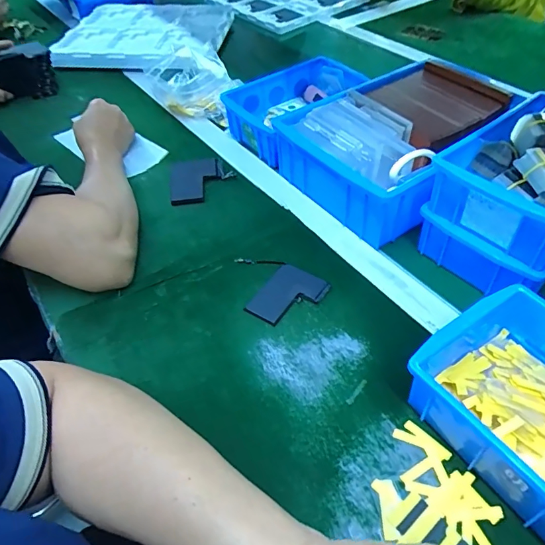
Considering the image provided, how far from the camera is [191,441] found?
0.30 m

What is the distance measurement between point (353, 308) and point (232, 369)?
135 mm

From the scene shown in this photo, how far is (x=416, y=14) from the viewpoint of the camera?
1.09 metres

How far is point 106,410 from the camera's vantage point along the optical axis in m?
0.30

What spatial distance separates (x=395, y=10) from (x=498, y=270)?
3.118 ft

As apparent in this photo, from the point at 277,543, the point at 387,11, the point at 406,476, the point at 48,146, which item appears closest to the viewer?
the point at 277,543

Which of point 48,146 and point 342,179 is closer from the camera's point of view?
point 342,179

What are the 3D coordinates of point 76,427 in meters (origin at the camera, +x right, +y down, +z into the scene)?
(-0.127, 0.100, 0.283)

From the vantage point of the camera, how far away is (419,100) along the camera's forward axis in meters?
0.66

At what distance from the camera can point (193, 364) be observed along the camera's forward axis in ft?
1.34

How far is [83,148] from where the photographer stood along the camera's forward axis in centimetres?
61.0

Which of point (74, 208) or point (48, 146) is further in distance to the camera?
point (48, 146)

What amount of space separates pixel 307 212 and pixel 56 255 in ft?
0.96

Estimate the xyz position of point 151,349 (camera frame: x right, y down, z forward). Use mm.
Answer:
(-117, 75, 422)

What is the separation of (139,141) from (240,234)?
287 mm

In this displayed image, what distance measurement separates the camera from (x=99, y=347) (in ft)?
1.40

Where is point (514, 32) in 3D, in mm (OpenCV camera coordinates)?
(503, -500, 923)

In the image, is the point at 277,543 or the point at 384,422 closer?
the point at 277,543

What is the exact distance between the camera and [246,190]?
0.59m

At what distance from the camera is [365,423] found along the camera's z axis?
0.37 metres

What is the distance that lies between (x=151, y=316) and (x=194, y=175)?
0.24m

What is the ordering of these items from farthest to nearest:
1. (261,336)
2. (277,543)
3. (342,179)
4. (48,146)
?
1. (48,146)
2. (342,179)
3. (261,336)
4. (277,543)
